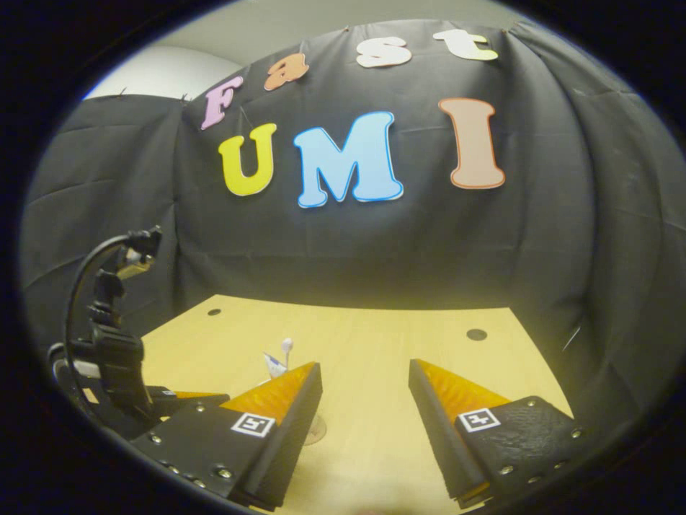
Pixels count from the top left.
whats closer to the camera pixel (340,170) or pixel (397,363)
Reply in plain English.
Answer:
It's pixel (397,363).
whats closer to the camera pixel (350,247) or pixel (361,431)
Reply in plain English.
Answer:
It's pixel (361,431).
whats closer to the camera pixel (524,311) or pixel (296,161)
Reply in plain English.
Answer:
It's pixel (524,311).
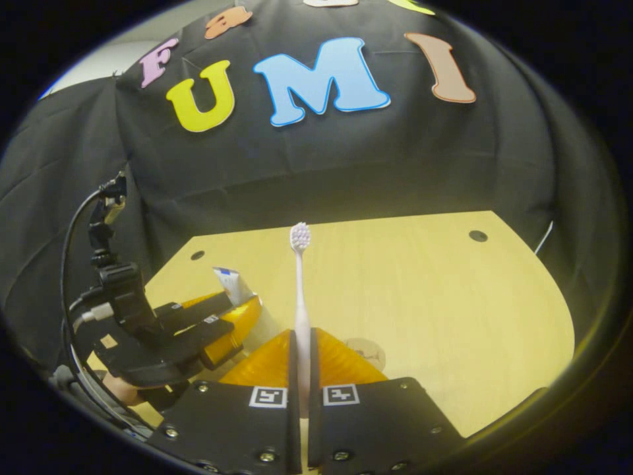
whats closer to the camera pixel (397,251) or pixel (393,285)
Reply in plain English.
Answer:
It's pixel (393,285).
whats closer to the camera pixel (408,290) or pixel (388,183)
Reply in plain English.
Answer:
It's pixel (408,290).
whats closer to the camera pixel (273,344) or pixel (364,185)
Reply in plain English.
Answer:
It's pixel (273,344).
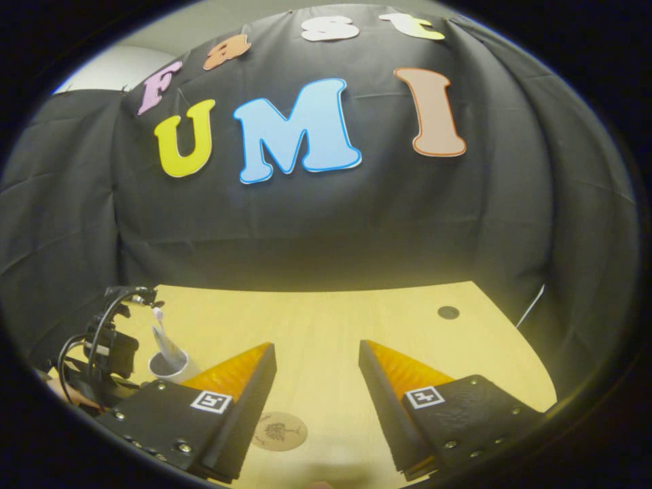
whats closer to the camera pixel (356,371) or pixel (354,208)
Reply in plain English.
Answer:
It's pixel (356,371).
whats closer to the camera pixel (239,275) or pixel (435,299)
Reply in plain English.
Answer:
It's pixel (435,299).
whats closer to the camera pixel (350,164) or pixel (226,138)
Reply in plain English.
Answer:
It's pixel (350,164).
